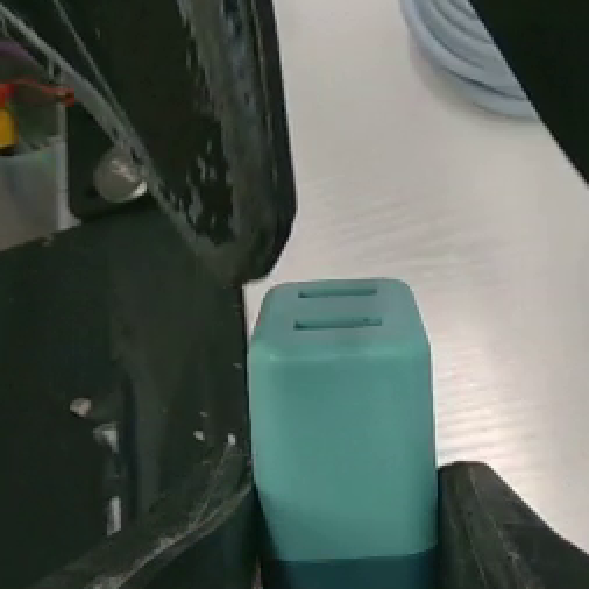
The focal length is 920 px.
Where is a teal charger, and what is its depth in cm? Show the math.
Pixel: (338, 350)
Edges: (254, 460), (433, 450)
Size in the image = sqrt((433 - 254)^2 + (460 - 450)^2) = 179 px
Physical size: about 2.5 cm
Depth = focal length * physical size / size in the image = 920 * 2.5 / 179 = 12.8 cm
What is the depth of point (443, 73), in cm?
37.3
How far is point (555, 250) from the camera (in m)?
0.337
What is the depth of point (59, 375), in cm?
40.1
